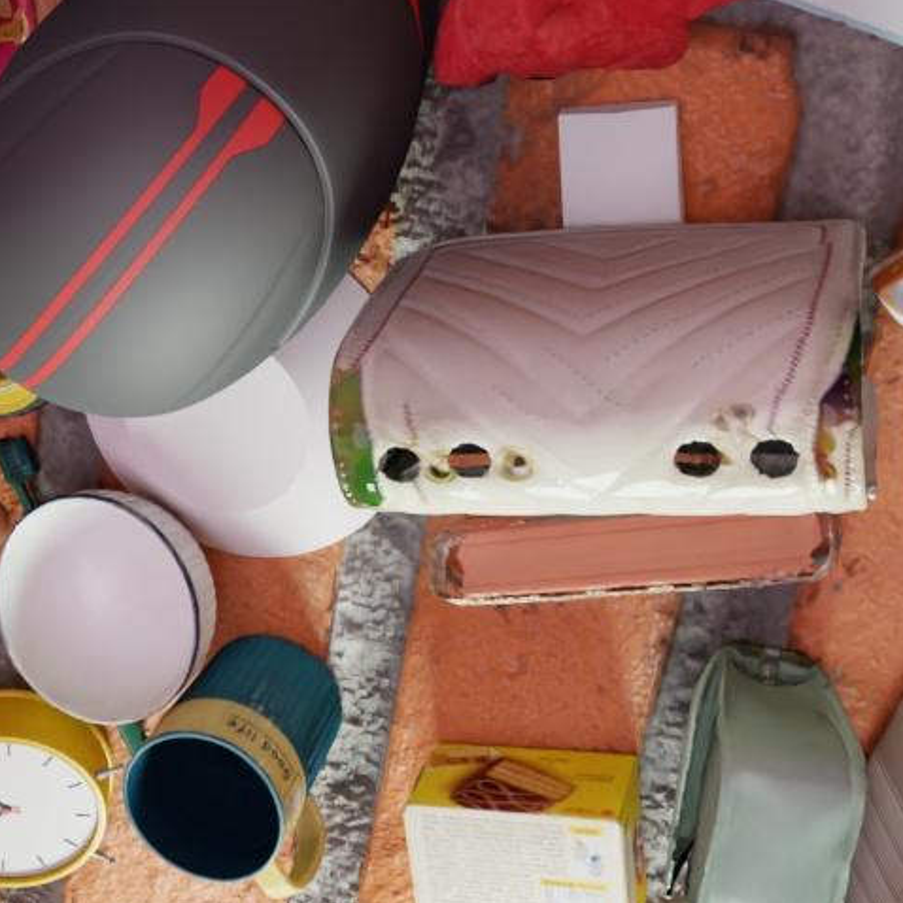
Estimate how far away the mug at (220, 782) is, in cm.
86.8
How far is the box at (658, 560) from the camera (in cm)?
79.7
